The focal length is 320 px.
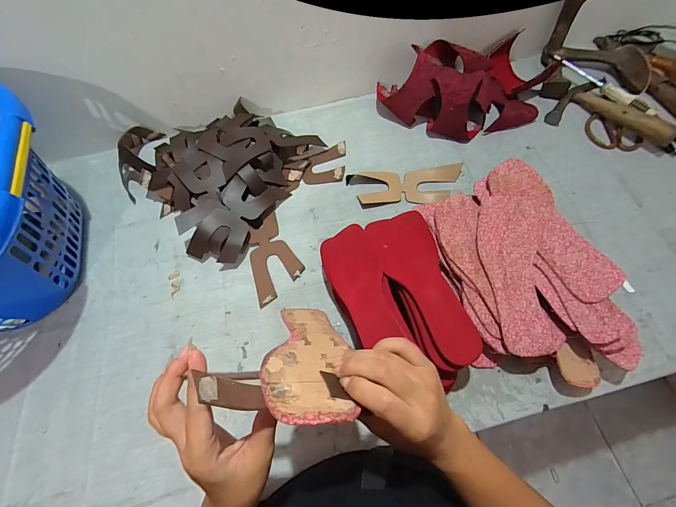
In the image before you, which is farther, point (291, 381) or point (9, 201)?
point (9, 201)

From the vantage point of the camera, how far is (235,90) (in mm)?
638

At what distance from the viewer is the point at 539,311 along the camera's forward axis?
43.5 cm

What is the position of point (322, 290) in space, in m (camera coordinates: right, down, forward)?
(-0.026, 0.062, 0.537)

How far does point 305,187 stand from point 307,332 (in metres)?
0.356

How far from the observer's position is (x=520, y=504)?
0.859 ft

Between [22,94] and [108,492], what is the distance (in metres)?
0.629

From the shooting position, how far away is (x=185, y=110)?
64.7cm

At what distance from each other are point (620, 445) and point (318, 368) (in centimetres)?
132.7

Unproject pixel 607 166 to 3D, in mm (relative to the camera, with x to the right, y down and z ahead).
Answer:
(513, -166, 610)

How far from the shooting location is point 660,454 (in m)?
1.037

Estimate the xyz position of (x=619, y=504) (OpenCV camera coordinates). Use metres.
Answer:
(0.858, 0.765, 0.979)

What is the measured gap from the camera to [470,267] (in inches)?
19.13

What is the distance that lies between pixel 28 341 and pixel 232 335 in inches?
13.20

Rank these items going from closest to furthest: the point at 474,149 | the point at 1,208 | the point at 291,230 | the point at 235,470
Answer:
the point at 235,470
the point at 1,208
the point at 291,230
the point at 474,149

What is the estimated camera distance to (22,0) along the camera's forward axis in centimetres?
45.7

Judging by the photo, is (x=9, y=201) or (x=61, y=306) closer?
(x=9, y=201)

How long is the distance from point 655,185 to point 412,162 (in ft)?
1.419

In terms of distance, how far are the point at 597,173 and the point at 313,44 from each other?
0.586 meters

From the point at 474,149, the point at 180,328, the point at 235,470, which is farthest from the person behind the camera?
the point at 474,149

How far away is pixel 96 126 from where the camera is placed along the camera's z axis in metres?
0.629

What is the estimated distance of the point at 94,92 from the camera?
581mm

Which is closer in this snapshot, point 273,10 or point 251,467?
point 251,467
